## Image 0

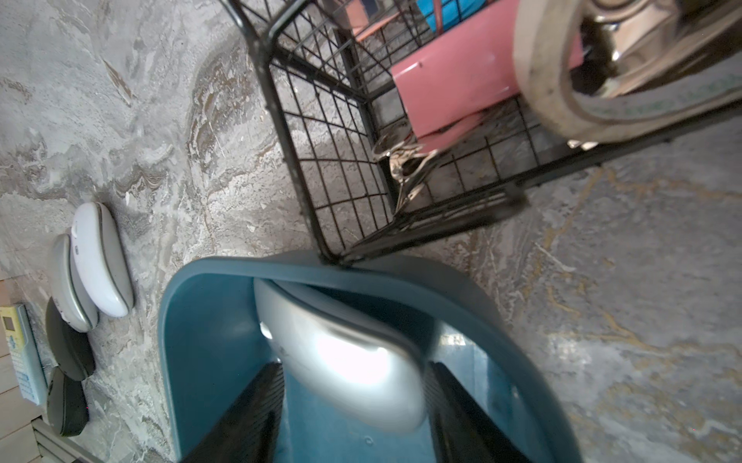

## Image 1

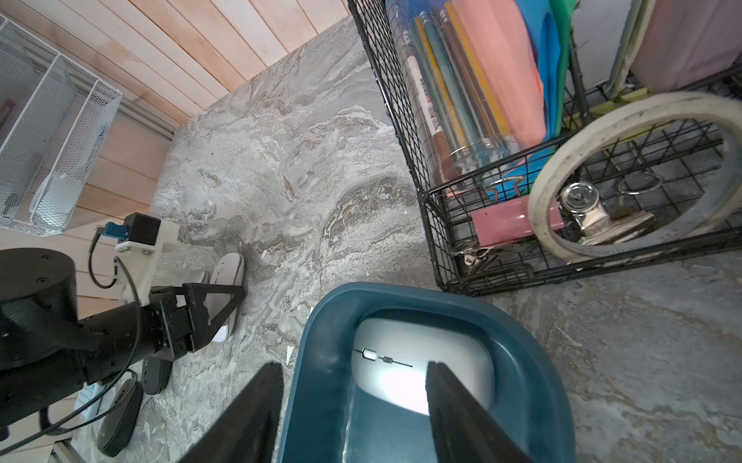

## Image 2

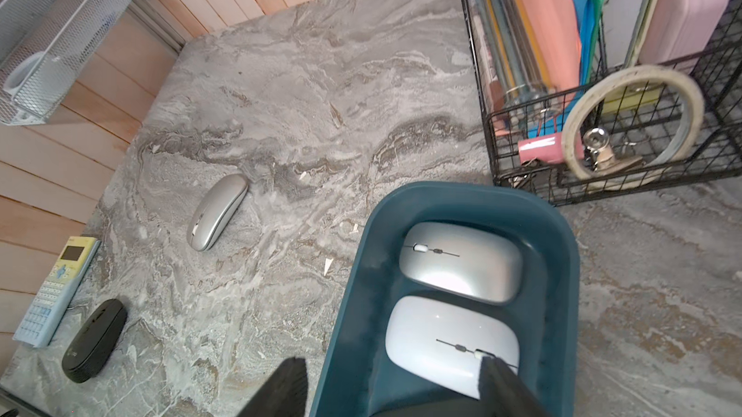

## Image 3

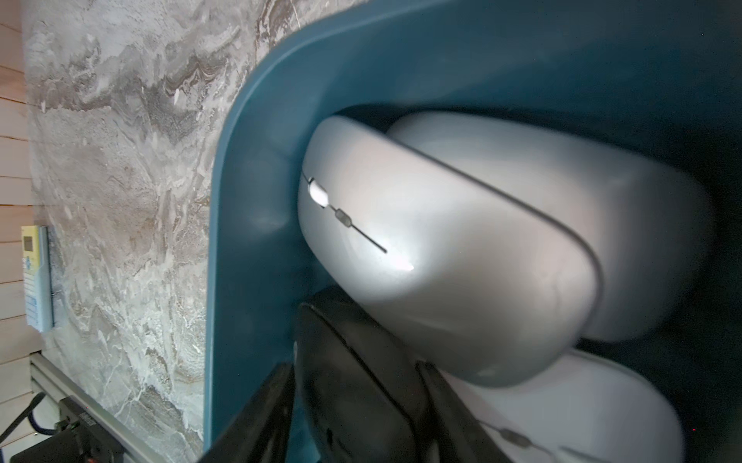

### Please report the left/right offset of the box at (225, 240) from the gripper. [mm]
Left 53 millimeters.

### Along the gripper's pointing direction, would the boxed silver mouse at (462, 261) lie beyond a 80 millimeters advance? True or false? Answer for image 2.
True.

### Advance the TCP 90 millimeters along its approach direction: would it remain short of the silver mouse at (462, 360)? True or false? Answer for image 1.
False.

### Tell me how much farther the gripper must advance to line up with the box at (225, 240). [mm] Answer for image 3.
27 millimeters.

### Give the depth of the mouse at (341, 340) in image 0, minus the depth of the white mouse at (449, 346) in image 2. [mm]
-148 millimeters.

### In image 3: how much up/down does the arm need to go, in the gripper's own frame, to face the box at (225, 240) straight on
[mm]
Up 38 millimeters.

